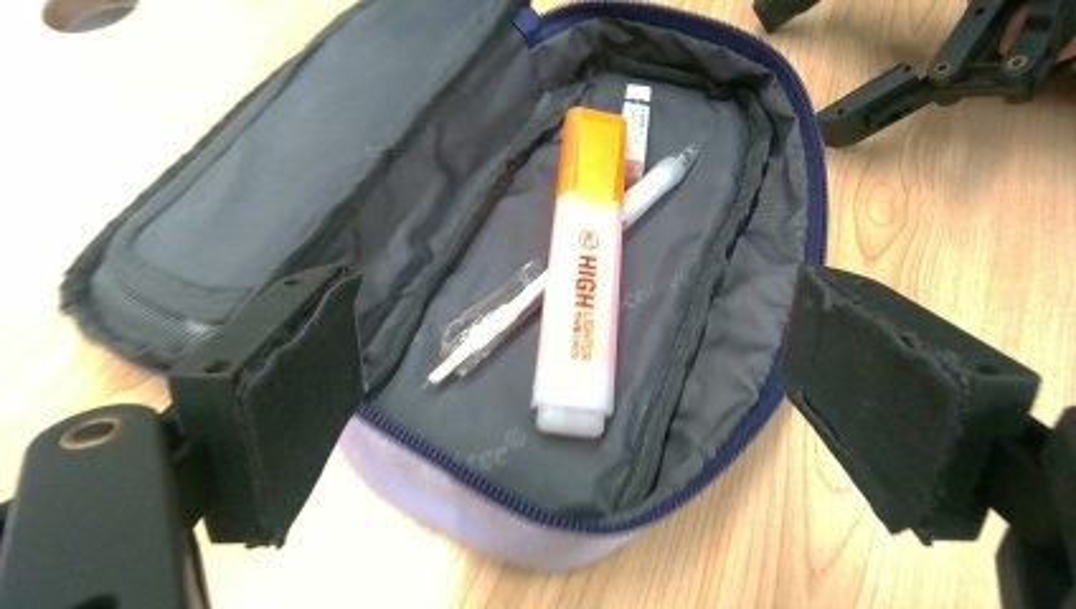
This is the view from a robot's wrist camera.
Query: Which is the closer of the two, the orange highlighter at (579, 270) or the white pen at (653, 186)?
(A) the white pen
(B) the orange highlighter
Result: B
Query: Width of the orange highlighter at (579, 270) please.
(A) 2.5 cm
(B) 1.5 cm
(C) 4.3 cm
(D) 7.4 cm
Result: A
